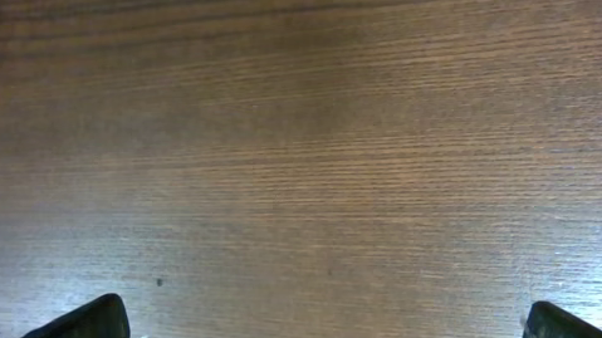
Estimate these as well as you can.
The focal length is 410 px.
<question>What's the camera depth reading for the point at 295,204?
a) 11.2 cm
b) 21.7 cm</question>
<answer>b)</answer>
<question>The point at 206,102 — depth?
a) 14.3 cm
b) 22.6 cm
c) 9.0 cm
d) 5.7 cm</question>
<answer>b)</answer>
<question>please estimate depth for the point at 177,5
a) 22.5 cm
b) 45.5 cm</question>
<answer>a)</answer>
<question>Could you work out the distance between the point at 69,138 and the point at 206,102?
a) 9.6 cm
b) 17.2 cm
c) 5.3 cm</question>
<answer>a)</answer>
<question>How far is the point at 284,226 located from the point at 177,5?
a) 6.4 cm
b) 1.5 cm
c) 13.3 cm
d) 3.0 cm</question>
<answer>c)</answer>
<question>how far between the point at 302,258 and the point at 295,204
a) 8.4 cm
b) 5.0 cm
c) 1.8 cm
d) 3.0 cm</question>
<answer>d)</answer>
<question>Which object, the point at 284,226 or the point at 1,48, has more distance to the camera?
a) the point at 1,48
b) the point at 284,226</question>
<answer>a)</answer>
